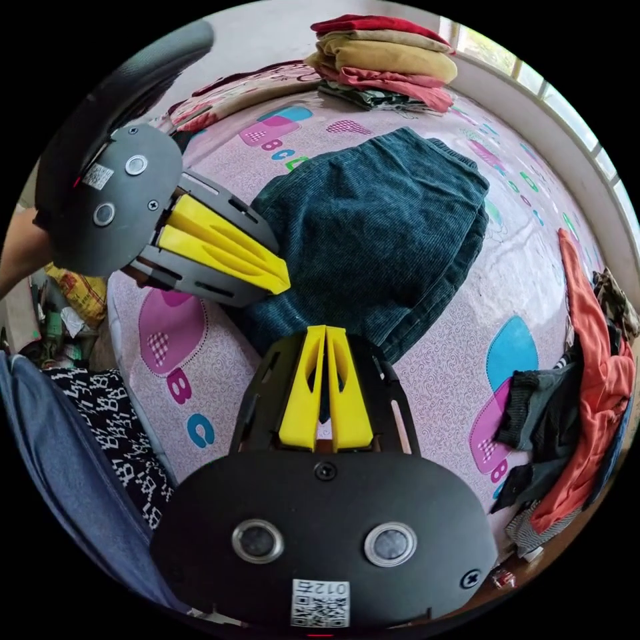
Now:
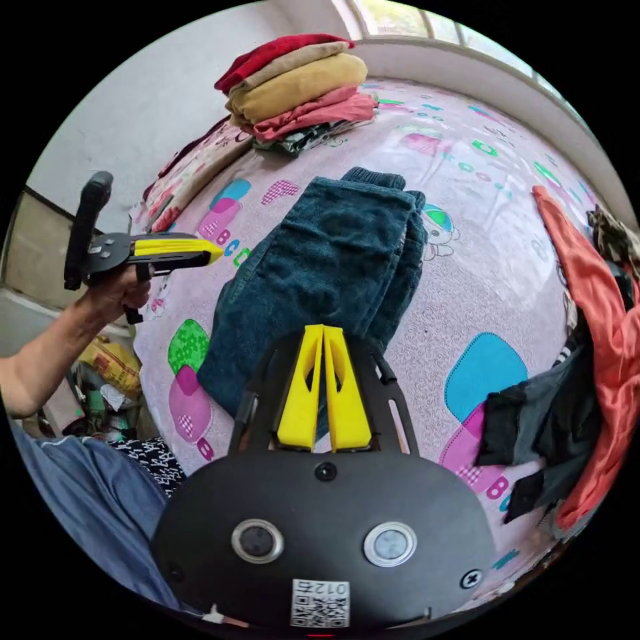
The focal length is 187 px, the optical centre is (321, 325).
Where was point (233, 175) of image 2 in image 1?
[291, 103]
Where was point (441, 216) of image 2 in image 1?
[494, 211]
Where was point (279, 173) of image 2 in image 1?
[347, 115]
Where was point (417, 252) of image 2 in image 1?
[483, 225]
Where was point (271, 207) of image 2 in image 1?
[337, 136]
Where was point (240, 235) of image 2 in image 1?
[296, 147]
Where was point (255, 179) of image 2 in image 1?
[318, 111]
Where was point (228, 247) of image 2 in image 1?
[278, 153]
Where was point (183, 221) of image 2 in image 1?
[219, 127]
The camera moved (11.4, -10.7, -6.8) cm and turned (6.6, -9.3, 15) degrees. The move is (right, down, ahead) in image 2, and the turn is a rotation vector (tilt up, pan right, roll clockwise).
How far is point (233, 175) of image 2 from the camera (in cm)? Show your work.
In image 1: (291, 103)
Lens distortion: too large to triangulate
Depth by eye ≈ 56.2 cm
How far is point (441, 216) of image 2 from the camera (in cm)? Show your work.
In image 1: (494, 211)
Lens distortion: too large to triangulate
Depth by eye ≈ 31.4 cm
